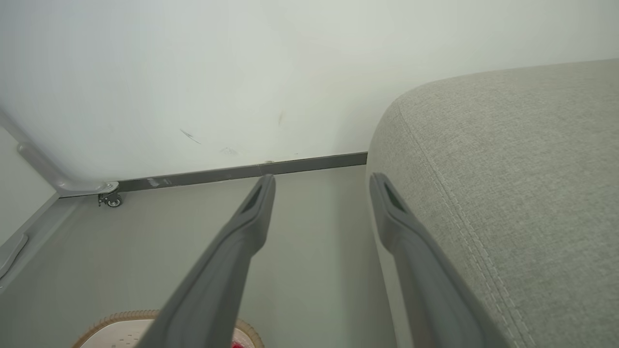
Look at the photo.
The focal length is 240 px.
distance camera to the spot at (170, 194) (cm) = 74
the spot at (372, 296) camera distance (cm) = 44
how much farther the spot at (56, 50) is than the spot at (523, 209) (cm) = 34
larger camera distance the spot at (476, 332) or the spot at (284, 208) = spot at (284, 208)
the spot at (189, 251) range from camera (cm) = 57
measured distance the spot at (189, 251) to the spot at (56, 50) (cm) = 54
Euclidean the spot at (476, 332)–the spot at (372, 296) (cm) = 45
straight-line distance the spot at (523, 209) to the spot at (170, 194) (cm) = 82
